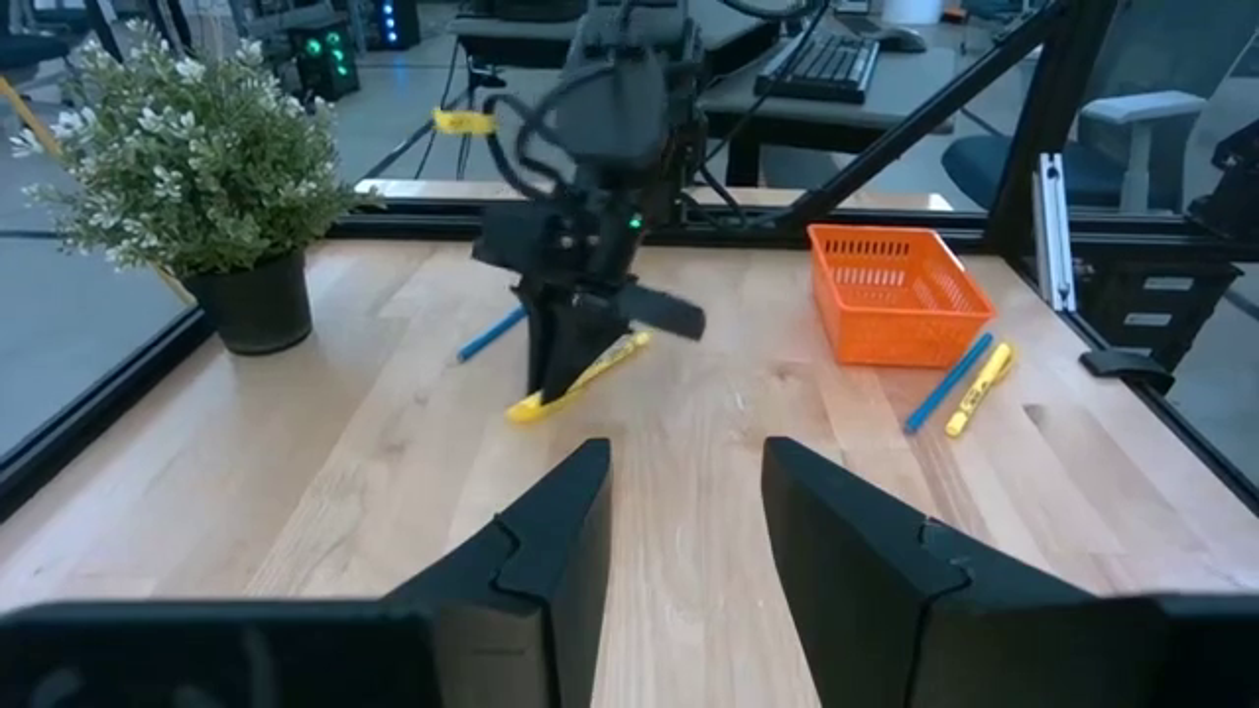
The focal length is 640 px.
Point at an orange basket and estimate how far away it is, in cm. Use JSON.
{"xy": [901, 294], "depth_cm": 58.1}
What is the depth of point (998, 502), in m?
0.377
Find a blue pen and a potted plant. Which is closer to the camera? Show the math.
Blue pen: at (980, 345), depth ≈ 50.9 cm
Potted plant: at (199, 154), depth ≈ 37.3 cm
Depths: 37.3 < 50.9
Closer: potted plant
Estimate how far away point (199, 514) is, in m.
0.364
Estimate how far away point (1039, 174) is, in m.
0.596
